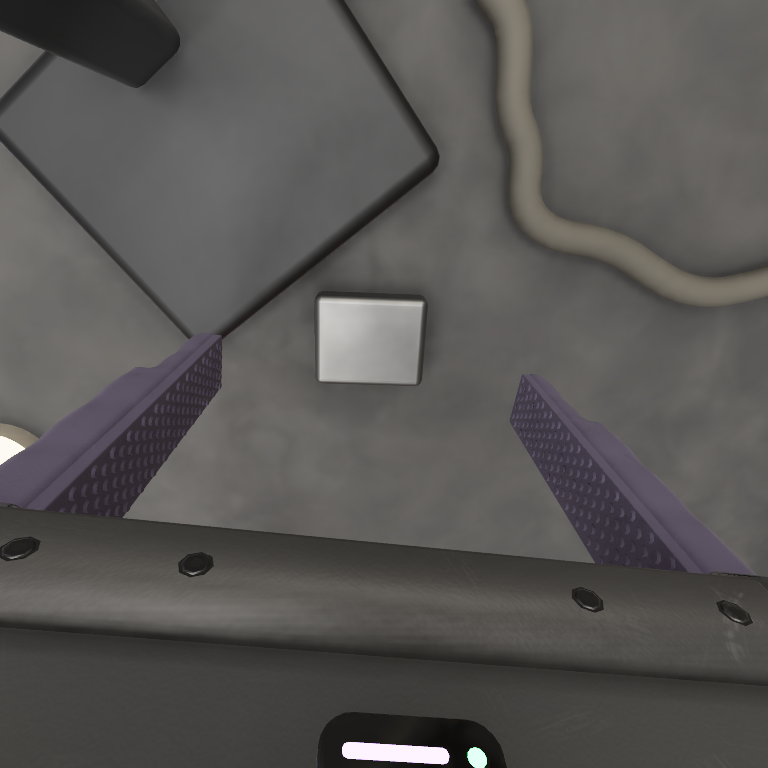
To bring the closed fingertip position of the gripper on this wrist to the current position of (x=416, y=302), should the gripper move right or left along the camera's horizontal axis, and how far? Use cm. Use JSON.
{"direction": "right", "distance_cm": 2.2}

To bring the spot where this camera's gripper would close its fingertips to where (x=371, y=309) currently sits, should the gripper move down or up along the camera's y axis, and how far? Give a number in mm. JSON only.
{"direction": "up", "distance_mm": 37}

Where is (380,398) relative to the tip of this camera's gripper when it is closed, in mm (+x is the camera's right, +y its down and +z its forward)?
(3, 10, 77)

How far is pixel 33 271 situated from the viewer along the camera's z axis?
0.826 feet

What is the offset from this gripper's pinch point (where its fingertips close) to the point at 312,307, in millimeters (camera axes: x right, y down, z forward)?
(-34, -41, 55)

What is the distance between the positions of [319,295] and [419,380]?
0.234 ft

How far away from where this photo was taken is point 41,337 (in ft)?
0.870

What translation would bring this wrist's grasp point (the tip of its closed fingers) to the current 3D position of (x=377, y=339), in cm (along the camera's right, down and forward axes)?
(0.2, -2.2, 4.6)

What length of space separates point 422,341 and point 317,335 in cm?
5.6

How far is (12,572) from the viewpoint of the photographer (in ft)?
0.205

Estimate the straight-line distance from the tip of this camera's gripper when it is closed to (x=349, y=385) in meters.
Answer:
0.075

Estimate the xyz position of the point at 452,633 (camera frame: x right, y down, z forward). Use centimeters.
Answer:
(0.9, 3.3, 6.4)

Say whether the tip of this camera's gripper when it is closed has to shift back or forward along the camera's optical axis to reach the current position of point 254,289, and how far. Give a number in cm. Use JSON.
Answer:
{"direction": "forward", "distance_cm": 3.3}

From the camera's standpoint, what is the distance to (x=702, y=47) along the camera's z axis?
22.2 centimetres

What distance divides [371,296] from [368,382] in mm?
47

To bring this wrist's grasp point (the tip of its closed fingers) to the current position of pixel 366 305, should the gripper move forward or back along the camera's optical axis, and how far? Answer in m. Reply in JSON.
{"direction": "forward", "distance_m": 0.039}

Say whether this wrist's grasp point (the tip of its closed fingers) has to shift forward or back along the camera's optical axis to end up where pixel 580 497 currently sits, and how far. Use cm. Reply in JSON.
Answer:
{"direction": "back", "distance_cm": 6.1}

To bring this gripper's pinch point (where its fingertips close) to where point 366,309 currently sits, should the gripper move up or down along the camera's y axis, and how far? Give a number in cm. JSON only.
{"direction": "up", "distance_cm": 3.7}

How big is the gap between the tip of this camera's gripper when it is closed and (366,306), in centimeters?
5.5

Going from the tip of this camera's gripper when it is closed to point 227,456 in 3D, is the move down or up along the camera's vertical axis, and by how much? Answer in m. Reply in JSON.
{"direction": "down", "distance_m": 0.047}
